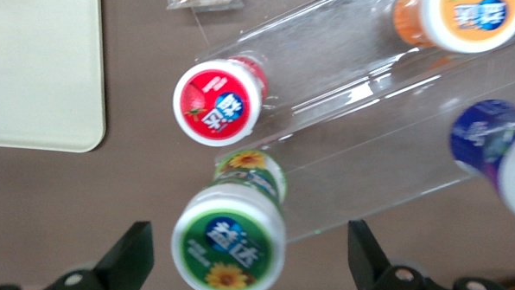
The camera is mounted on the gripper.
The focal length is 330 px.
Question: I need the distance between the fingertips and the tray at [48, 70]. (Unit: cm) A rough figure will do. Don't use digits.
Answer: Thirty-six centimetres

